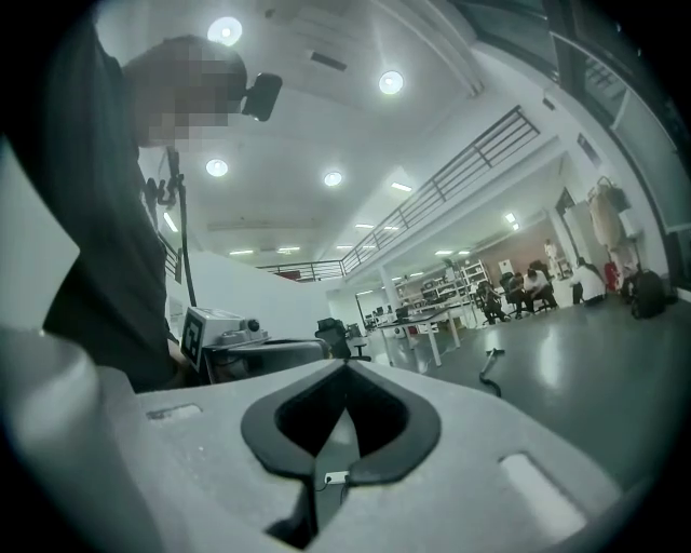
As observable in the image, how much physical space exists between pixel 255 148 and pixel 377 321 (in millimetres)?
7528

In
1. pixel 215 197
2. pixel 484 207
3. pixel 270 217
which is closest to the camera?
pixel 484 207

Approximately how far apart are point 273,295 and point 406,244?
12.241ft

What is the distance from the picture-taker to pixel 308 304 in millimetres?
4461

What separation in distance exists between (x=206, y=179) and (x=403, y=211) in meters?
5.621

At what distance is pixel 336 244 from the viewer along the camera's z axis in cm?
908.4

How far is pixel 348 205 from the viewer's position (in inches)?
246.57

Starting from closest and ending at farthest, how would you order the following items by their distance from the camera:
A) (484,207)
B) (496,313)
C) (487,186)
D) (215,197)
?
(487,186), (484,207), (496,313), (215,197)

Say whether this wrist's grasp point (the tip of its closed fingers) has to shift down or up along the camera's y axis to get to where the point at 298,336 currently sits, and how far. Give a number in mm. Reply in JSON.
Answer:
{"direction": "down", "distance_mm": 1443}

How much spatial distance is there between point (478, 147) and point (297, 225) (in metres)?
6.584

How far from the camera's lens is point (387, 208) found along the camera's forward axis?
7029 mm

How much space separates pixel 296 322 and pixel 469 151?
18.790 ft

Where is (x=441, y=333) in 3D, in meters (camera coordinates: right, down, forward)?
(2.274, 1.359, 3.548)

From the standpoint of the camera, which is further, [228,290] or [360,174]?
[360,174]

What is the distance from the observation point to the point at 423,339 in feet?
11.754

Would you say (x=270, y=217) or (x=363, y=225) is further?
(x=363, y=225)

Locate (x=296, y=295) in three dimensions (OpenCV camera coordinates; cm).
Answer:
(-140.6, 49.7, 435.8)

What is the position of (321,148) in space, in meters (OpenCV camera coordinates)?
(-0.703, -3.443, 3.670)

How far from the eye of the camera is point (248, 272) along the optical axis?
3857mm

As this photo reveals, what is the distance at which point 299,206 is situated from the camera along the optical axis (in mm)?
5692

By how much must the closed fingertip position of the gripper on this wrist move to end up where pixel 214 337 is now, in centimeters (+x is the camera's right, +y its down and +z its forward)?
(-15.2, 1.9, 5.0)

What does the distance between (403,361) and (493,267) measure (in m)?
6.462

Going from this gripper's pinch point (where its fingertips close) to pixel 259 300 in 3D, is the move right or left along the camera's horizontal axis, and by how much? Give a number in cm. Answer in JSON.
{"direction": "left", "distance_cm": 215.6}

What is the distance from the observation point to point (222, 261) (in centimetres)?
359.6

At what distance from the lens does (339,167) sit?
4.442 meters

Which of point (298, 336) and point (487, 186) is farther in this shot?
point (298, 336)

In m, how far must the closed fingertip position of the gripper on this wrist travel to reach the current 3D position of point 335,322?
2.649
